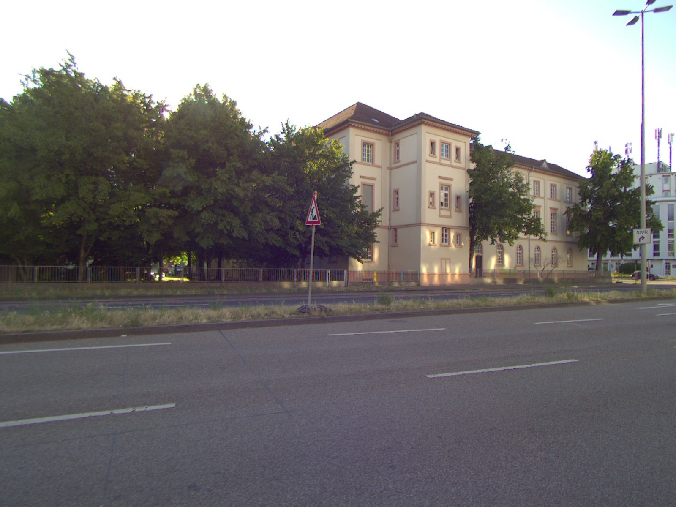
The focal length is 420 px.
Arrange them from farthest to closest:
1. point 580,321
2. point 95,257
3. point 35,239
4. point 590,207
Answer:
1. point 590,207
2. point 95,257
3. point 35,239
4. point 580,321

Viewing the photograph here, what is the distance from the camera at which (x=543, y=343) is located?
308 inches

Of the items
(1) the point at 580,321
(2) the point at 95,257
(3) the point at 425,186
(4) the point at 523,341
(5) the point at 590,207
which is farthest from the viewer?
(5) the point at 590,207

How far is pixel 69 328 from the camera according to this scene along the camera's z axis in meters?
7.38

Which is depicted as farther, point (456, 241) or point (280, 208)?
point (456, 241)

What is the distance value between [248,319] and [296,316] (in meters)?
1.21

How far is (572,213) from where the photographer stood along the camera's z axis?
1979 inches

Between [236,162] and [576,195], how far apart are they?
46246 millimetres

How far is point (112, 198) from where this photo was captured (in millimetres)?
21687

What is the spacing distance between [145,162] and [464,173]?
1007 inches

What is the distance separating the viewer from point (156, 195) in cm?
2085

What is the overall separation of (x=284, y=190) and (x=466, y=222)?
21.3m

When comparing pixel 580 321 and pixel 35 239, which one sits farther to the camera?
pixel 35 239

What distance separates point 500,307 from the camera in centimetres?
1375

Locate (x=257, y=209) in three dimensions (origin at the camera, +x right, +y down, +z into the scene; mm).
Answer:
(-5018, -2598, 25680)

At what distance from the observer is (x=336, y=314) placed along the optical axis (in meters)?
10.4

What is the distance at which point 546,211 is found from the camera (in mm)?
51533

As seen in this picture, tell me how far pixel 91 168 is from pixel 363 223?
1806 centimetres

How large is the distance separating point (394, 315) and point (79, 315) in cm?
742

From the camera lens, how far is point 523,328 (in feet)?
31.1

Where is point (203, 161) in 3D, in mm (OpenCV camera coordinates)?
(-8472, -5579, 26041)

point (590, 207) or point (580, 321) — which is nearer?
point (580, 321)

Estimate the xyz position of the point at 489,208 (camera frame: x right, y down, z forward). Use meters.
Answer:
(12.34, -3.56, 34.33)
